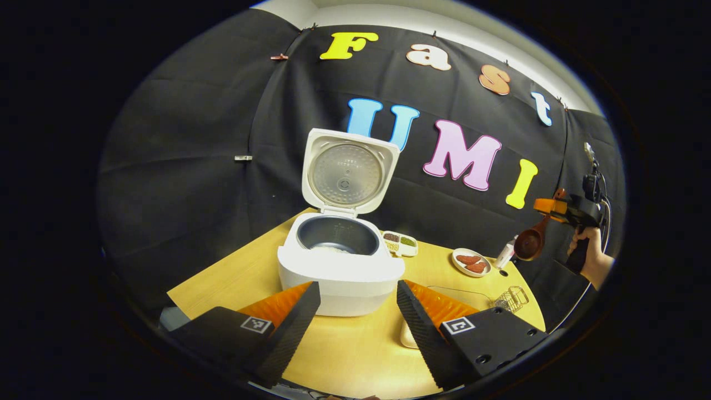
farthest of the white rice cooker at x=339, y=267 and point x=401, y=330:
point x=401, y=330
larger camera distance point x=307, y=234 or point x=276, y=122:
point x=276, y=122
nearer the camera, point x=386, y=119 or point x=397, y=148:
point x=397, y=148
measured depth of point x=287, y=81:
70.8cm
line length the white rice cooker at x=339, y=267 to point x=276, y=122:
90.7cm
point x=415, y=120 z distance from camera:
70.8cm
